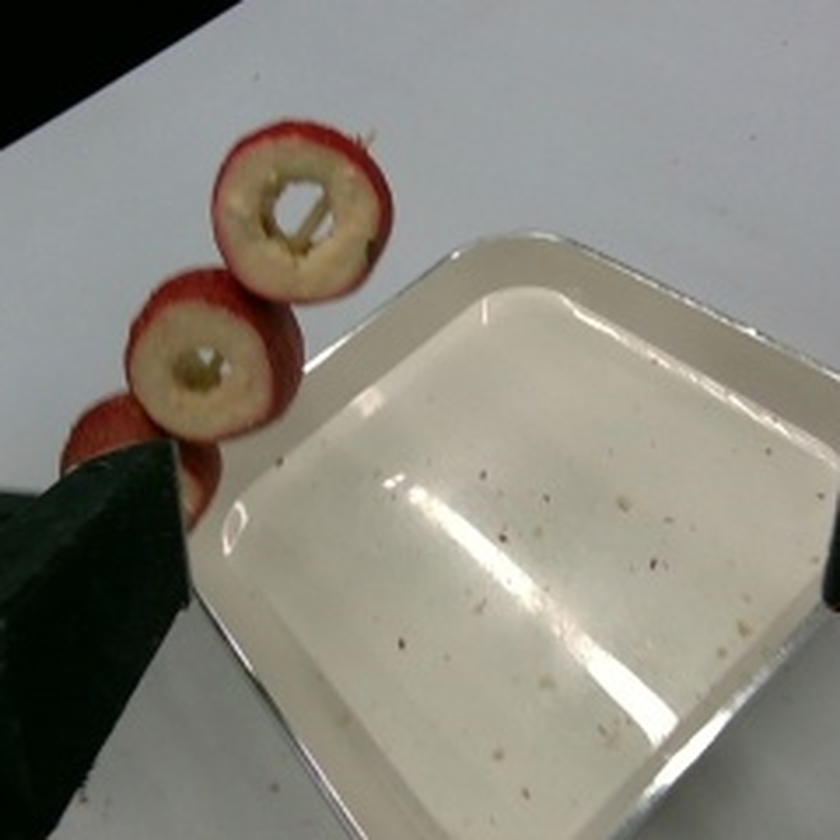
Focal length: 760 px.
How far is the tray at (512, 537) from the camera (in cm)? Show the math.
Physical size ≈ 15.0 cm
Edge pixels: (313, 768), (717, 317)
Size in the image = √((717 - 313)² + (768 - 317)²) = 605 px
Depth = focal length · physical size / size in the image = 760 · 15.0 / 605 = 18.8 cm
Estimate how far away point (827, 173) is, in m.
0.25
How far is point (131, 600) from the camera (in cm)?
8.2
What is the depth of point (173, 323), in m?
0.13
